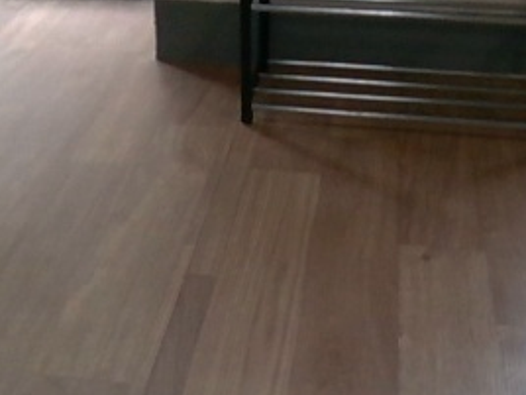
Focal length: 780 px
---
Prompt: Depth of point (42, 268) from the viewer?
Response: Approximately 35.9 in

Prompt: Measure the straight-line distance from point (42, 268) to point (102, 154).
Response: Approximately 10.5 in

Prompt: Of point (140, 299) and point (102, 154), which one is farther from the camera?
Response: Point (102, 154)

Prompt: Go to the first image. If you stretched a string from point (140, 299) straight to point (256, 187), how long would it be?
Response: Approximately 10.4 in

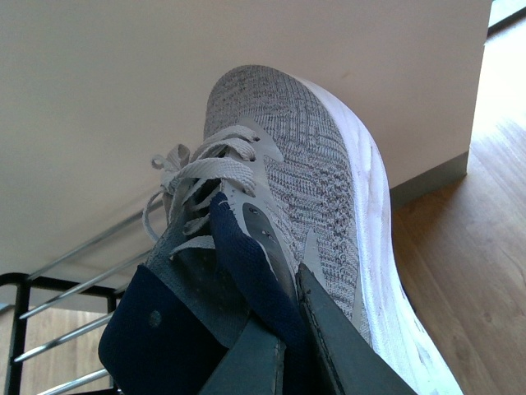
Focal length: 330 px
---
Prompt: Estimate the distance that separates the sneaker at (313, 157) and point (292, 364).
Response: Approximately 3.4 in

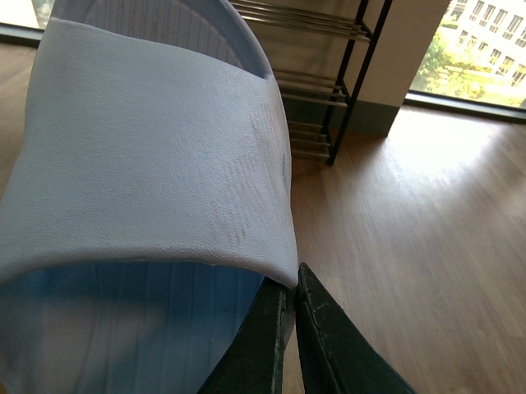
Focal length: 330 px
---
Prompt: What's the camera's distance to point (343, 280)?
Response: Approximately 26.0 in

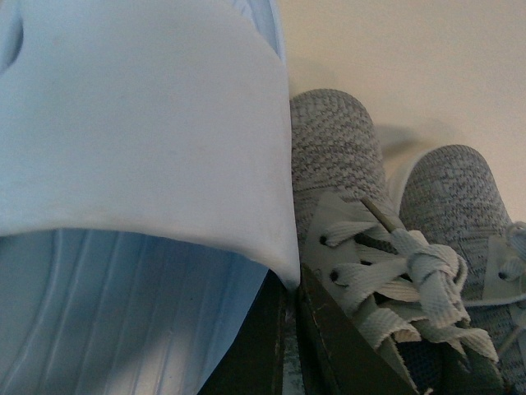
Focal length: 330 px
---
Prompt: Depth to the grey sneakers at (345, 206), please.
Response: Approximately 5.0 in

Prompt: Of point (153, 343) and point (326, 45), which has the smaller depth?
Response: Point (153, 343)

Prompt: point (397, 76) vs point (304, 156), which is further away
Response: Point (397, 76)

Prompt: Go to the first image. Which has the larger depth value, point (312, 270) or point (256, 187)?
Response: Point (256, 187)

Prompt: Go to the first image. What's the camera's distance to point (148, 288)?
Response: Approximately 35.0 in

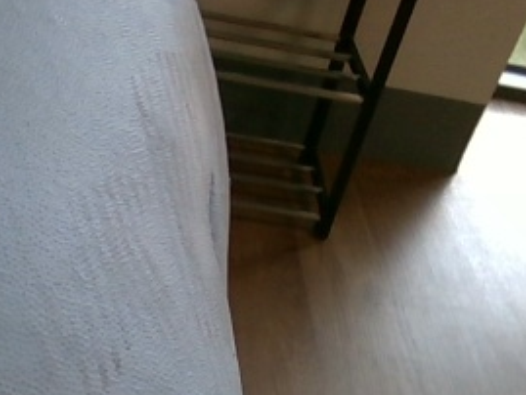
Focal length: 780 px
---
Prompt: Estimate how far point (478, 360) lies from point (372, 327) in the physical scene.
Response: Approximately 4.7 in

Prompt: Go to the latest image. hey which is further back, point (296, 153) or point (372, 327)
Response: Point (296, 153)

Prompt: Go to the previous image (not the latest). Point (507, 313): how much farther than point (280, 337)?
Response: Approximately 3.0 in

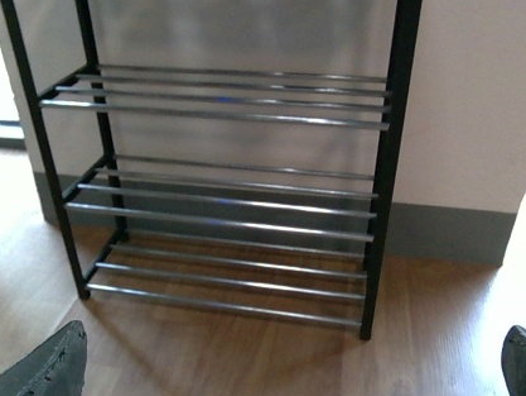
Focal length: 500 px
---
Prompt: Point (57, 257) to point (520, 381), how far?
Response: Approximately 38.6 in

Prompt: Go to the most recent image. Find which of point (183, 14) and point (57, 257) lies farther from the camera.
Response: Point (57, 257)

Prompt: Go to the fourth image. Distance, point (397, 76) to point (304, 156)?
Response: Approximately 3.6 in

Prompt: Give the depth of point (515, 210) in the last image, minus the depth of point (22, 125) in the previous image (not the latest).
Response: 32.7 in

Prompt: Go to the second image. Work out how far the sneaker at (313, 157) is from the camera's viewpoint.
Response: Approximately 5.4 in

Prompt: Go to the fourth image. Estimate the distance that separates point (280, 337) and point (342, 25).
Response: Approximately 6.2 in

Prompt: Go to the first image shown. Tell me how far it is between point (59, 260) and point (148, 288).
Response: Approximately 4.8 in

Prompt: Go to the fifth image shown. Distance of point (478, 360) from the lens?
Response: Approximately 33.9 in

